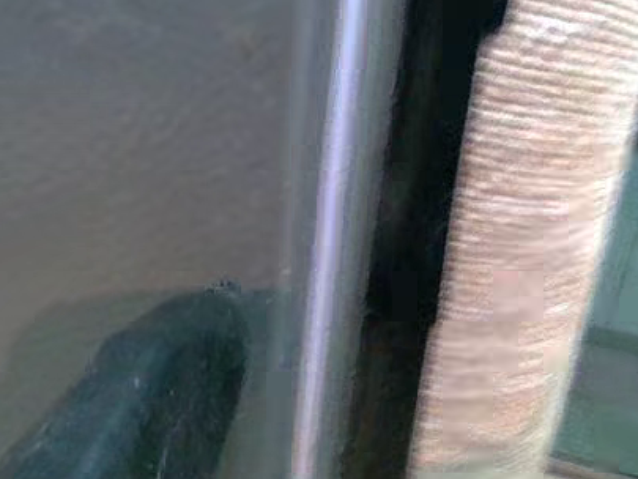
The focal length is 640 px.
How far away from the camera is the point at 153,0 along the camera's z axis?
89mm

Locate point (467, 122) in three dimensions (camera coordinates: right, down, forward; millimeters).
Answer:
(19, -15, 82)

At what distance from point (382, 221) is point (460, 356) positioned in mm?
32

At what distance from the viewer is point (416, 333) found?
0.09 m

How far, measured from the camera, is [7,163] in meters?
0.10

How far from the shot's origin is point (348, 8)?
0.08 metres

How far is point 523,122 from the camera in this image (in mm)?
88

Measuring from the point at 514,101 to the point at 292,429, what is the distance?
5.9 centimetres

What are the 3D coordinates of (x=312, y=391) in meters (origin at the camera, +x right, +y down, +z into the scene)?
(-0.001, 0.023, 0.097)

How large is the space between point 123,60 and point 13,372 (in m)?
0.06

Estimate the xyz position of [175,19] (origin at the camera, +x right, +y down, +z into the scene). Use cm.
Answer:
(-1.9, -3.0, 9.0)

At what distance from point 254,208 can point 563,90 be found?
4.8 centimetres

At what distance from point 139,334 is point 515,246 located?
55mm

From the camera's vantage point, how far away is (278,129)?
0.09 m

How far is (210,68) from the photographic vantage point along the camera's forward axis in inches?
3.59

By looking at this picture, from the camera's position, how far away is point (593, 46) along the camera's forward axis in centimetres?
8.6

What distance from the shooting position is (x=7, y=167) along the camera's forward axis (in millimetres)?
102
